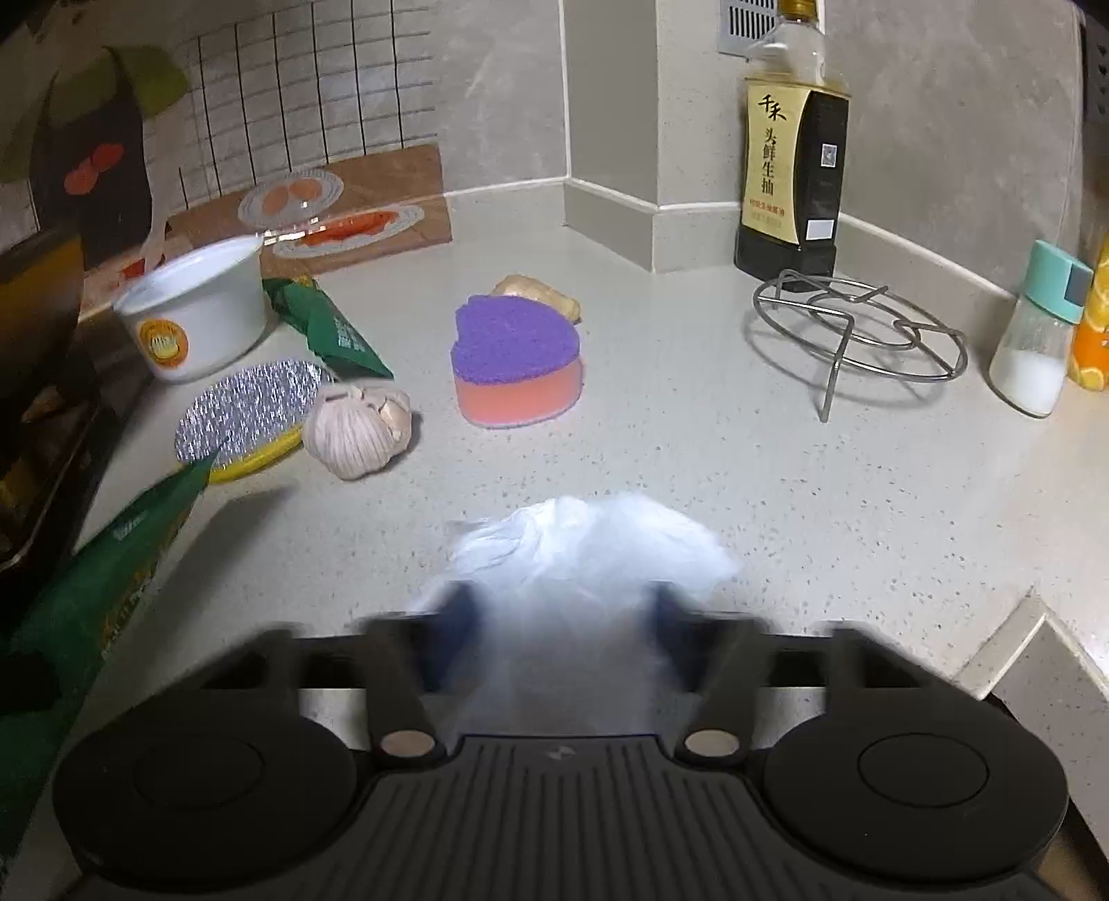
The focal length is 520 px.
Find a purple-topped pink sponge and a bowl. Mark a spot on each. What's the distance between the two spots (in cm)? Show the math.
Purple-topped pink sponge: at (513, 355), depth: about 25.4 cm
Bowl: at (194, 314), depth: about 29.4 cm
Offset in the image plane: about 24.7 cm
Depth offset = 29.4 - 25.4 = 4.0 cm
Total distance = sqrt(offset in the image plane^2 + depth offset^2) = sqrt(24.7^2 + 4.0^2) = 25.0 cm
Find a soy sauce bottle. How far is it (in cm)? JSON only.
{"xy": [795, 101], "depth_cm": 29.0}
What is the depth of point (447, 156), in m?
0.478
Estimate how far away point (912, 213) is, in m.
0.339
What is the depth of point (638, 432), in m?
0.249
